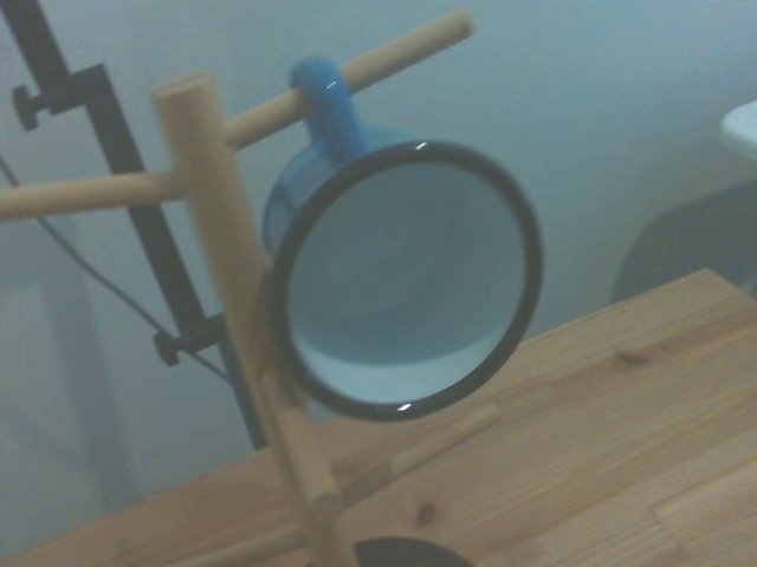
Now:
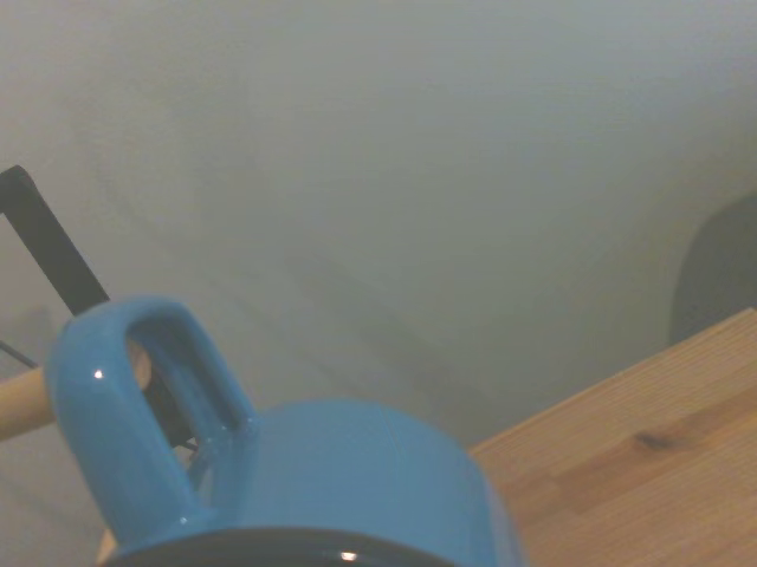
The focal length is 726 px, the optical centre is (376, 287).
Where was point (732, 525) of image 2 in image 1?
[697, 415]
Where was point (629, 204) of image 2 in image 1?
[590, 197]
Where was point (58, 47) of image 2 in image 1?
out of view
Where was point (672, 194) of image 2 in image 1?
[625, 193]
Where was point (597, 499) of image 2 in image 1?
[586, 396]
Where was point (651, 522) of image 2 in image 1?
[631, 413]
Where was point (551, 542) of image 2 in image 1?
[550, 425]
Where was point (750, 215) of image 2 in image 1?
[684, 221]
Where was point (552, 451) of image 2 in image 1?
[546, 364]
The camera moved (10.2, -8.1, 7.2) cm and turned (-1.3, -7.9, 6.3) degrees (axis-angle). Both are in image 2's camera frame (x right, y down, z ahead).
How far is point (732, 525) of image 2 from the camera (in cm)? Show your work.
Same point in image 1: (697, 415)
Lens distortion: small
Corrected for the turn = (697, 415) rotated by (1.3, 7.9, -6.3) degrees = (836, 363)
Disparity in y = 363 − 525 = -162 px
Pixels from centre = 363 − 287 = 76 px
Depth = (focal length × move down − pixels from centre × move ahead) / disparity = (726 × (-8.1) − 76 × 7.2) / (-162) = (-5880.6 − 547.2) / (-162) = -6427.8 / (-162) = 39.7 cm
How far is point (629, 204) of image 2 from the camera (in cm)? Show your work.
Same point in image 1: (590, 197)
Lens distortion: small
Corrected for the turn = (590, 197) rotated by (1.3, 7.9, -6.3) degrees = (692, 145)
Disparity in x = 692 − 629 = 63 px
Pixels from centre = 692 − 376 = 316 px
Depth = (focal length × move right − pixels from centre × move ahead) / disparity = (726 × 10.2 − 316 × 7.2) / 63 = (7405.2 − 2275.2) / 63 = 5130 / 63 = 81.4 cm
